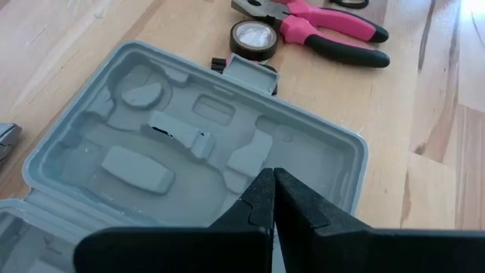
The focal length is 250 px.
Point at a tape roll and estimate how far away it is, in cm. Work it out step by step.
Location: (253, 42)
Edges: (230, 36), (276, 44)
Span in pixels = sqrt((276 - 230)**2 + (44 - 36)**2) = 47 px
True span ~ 4.3 cm
Distance from the camera = focal length * true span / span in pixels = 250 * 4.3 / 47 = 22.9 cm
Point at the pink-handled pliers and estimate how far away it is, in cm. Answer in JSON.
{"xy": [293, 17], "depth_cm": 23.4}
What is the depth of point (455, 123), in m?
0.232
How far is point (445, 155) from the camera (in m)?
0.217
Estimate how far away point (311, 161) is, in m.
0.198
